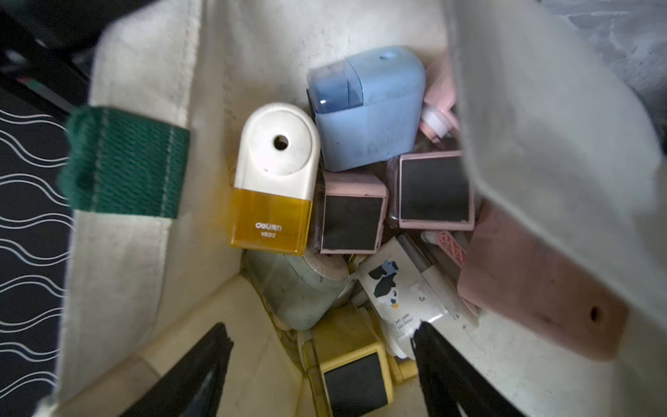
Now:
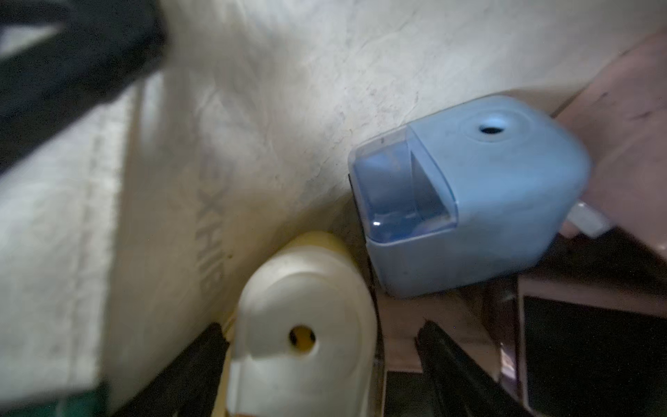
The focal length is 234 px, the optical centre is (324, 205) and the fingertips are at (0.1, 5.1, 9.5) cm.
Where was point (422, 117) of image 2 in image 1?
[352, 54]
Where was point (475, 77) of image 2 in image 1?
[381, 32]
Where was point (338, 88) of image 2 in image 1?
[301, 23]
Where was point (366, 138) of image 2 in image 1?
[318, 64]
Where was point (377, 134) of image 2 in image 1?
[326, 63]
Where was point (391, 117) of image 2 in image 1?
[334, 52]
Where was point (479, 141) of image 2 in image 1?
[378, 61]
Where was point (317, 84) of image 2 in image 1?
[289, 16]
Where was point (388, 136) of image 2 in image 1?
[333, 65]
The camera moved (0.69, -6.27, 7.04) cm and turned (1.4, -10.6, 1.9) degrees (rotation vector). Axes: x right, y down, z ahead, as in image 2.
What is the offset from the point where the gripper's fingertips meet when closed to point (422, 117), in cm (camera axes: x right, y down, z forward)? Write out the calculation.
Match in image 1: (352, 54)
Lens distortion: small, but non-square pixels can throw off triangulation
Depth ~ 10.1 cm
Right of the camera ~ 4.2 cm
Down from the camera ~ -3.5 cm
From the fingertips = (right, down, depth) - fingertips = (4.2, -3.5, 10.1) - (0.1, 5.1, 9.5) = (4.1, -8.6, 0.6) cm
Between the fingers? no
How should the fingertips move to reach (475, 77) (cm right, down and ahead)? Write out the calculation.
Match in image 1: (381, 32)
Lens distortion: small
With the camera's turn undone = (381, 32) rotated by (-1.4, 10.6, -1.9) degrees = (422, 28)
Shift in x = 422 - 475 = -53 px
Pixels from centre = 422 - 324 = 98 px
Depth = (focal length * move right - pixels from centre * move ahead) / shift = (234 * 0.69 - 98 * 7.04) / (-53) = (161.46 - 689.92) / (-53) = -528.46 / (-53) = 10.0 cm
Right of the camera ~ 6.5 cm
Down from the camera ~ -5.1 cm
From the fingertips = (right, down, depth) - fingertips = (6.5, -5.1, 10.0) - (0.1, 5.1, 9.5) = (6.4, -10.2, 0.5) cm
Between the fingers? no
